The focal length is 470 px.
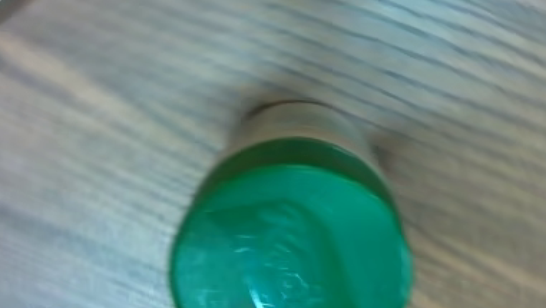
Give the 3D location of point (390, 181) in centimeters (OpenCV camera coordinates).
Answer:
(5.2, 1.2, 20.0)

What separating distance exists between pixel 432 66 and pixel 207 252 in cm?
12.1

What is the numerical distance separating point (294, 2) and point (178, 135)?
73 millimetres

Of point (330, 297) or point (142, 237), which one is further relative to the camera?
point (142, 237)

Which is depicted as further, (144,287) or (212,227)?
(144,287)

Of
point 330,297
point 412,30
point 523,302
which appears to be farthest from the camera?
point 523,302

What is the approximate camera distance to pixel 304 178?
113mm

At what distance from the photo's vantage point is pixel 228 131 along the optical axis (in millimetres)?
200

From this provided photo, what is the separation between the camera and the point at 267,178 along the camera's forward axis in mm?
114

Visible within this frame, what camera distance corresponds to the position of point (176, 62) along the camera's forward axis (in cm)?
19.4

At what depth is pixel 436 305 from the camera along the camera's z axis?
0.707 feet

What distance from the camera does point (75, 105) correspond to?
0.667ft

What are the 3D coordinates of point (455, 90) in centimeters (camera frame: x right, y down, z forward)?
(7.6, -2.6, 18.7)

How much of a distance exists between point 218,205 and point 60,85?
11.9 centimetres

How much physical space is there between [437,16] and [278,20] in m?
0.06

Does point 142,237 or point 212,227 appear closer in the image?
point 212,227

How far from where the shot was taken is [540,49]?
179 millimetres

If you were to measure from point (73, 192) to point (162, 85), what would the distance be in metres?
0.06

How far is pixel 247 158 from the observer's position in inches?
4.85

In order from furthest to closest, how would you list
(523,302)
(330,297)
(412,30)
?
1. (523,302)
2. (412,30)
3. (330,297)

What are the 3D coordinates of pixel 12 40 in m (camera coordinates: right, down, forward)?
(-0.102, -0.045, 0.198)

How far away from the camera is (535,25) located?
176 mm

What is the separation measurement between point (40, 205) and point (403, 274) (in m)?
0.17
